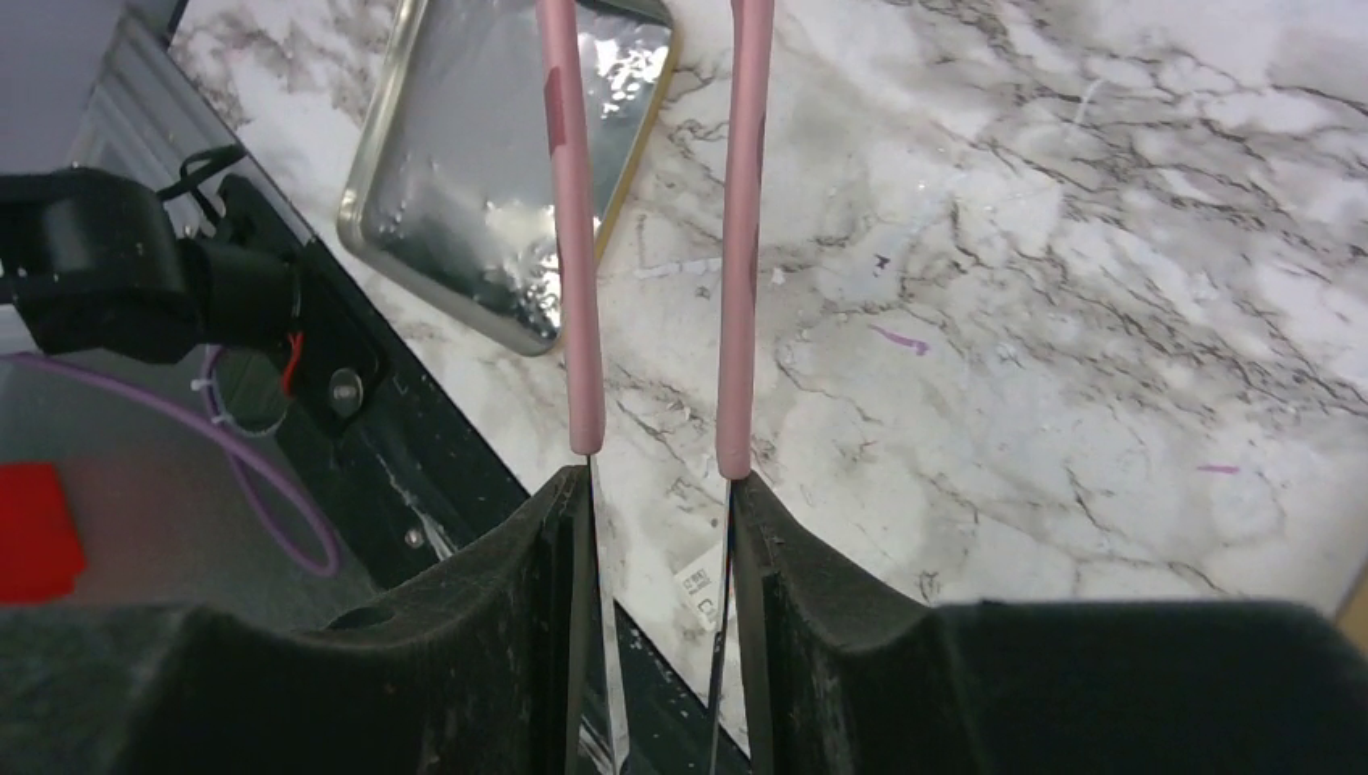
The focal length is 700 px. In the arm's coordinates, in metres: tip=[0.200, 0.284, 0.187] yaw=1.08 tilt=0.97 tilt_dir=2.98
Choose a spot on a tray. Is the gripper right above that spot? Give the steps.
Tray: at (444, 217)
Spot straight below the gripper: (849, 440)
Offset right in the image ≈ -0.229 m
Offset up in the image ≈ 0.125 m
Image right, in the arm's axes = (cos(yaw), sin(yaw)) = (cos(1.08), sin(1.08)) = (0.471, 0.882)
Image up, in the arm's axes = (-sin(yaw), cos(yaw)) = (-0.882, 0.471)
Move = offset right × image right + offset up × image up = -0.229 × (0.471, 0.882) + 0.125 × (-0.882, 0.471) = (-0.218, -0.143) m
Target = tip + move = (0.200, 0.284) + (-0.218, -0.143) = (-0.018, 0.141) m
Distance to move = √((-0.218)² + (-0.143)²) = 0.261 m
Lined up (within 0.02 m)? 0.261 ≥ 0.02, so no
